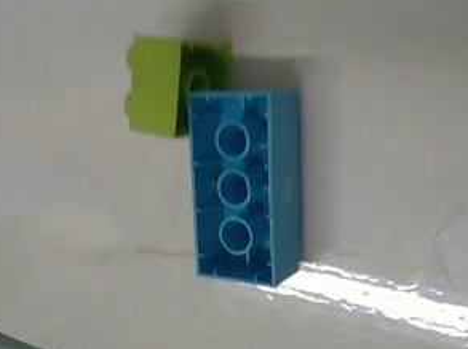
Moving the blue lego @ [246, 163] over to the small lime green lego @ [168, 67] requires a horizontal shift in the frame to the left.
the on-screen vertical direction for getting the blue lego @ [246, 163] to the small lime green lego @ [168, 67] is up
